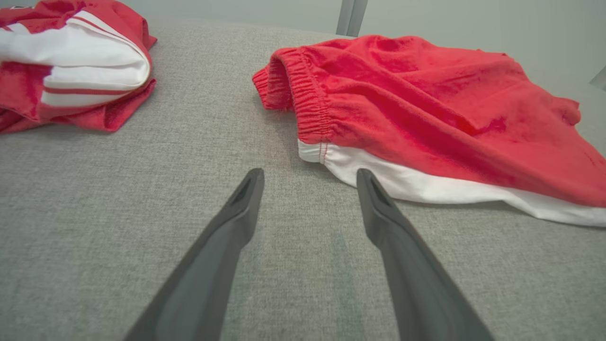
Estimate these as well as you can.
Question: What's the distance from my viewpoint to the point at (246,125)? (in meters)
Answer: 0.176 meters

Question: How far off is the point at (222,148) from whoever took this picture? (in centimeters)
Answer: 15.9 centimeters

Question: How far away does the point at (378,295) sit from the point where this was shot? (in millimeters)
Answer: 117 millimeters

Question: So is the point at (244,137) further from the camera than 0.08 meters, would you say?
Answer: Yes

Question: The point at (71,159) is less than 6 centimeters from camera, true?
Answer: No

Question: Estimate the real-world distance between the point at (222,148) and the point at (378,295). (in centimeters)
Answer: 12.9 centimeters

